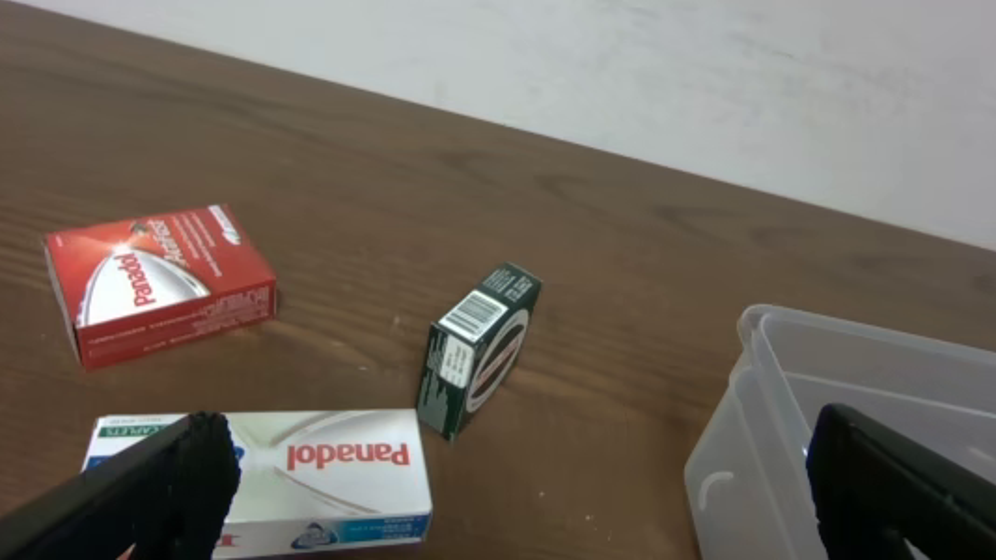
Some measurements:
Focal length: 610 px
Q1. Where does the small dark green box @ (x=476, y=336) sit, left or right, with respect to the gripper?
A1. left

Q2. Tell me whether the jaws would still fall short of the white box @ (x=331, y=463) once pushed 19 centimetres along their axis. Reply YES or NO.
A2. NO.

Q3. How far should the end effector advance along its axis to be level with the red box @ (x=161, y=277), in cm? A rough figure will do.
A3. 18

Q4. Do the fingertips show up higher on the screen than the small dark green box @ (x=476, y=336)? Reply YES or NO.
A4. NO.

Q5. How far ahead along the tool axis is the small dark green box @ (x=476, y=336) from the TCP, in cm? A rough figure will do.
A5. 14

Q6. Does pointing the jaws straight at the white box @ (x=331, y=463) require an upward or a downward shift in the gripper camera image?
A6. down

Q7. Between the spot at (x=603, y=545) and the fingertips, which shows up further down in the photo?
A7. The spot at (x=603, y=545).

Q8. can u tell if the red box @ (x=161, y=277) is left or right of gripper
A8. left

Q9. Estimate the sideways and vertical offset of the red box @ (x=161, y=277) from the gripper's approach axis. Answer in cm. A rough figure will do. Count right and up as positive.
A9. -17, -8

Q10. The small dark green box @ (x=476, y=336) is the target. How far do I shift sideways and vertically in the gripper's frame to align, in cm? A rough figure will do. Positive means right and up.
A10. -1, -8

